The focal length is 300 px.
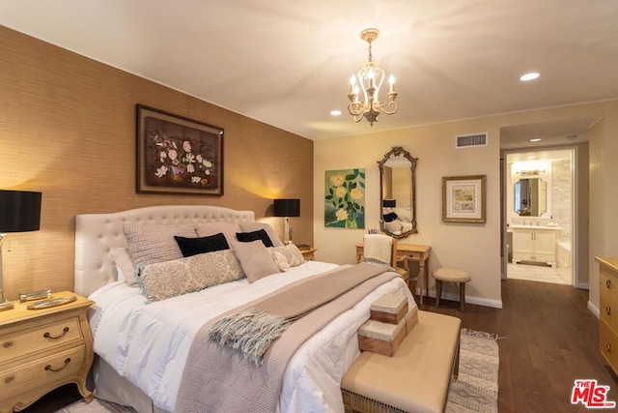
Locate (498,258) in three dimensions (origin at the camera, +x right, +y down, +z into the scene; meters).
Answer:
(2.47, 0.68, 3.91)

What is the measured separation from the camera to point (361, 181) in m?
4.95

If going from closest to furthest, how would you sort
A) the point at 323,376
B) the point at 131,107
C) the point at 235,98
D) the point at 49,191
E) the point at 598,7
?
the point at 323,376 → the point at 598,7 → the point at 49,191 → the point at 131,107 → the point at 235,98

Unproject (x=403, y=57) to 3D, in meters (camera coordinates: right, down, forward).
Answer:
(0.76, -1.20, 2.42)

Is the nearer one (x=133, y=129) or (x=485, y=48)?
(x=485, y=48)

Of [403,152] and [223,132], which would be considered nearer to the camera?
[223,132]

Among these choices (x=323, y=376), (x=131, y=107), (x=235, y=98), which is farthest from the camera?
(x=235, y=98)

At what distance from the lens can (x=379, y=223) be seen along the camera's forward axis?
4.80m

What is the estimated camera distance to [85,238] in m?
2.32

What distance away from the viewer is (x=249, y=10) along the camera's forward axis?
1.84 meters

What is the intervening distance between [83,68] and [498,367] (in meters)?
4.17

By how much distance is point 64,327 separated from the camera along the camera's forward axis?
1.94 metres

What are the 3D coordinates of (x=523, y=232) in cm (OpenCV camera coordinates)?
(485, 59, 679)

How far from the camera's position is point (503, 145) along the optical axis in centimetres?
512

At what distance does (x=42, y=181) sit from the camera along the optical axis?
219 centimetres

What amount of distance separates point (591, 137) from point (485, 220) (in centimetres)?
173

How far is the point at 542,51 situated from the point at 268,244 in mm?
2914

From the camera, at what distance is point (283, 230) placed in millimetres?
4586

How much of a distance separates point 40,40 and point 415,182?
14.1ft

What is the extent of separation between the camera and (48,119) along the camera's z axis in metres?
2.22

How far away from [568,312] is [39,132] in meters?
5.74

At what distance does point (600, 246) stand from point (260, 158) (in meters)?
4.35

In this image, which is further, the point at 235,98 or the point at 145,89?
the point at 235,98
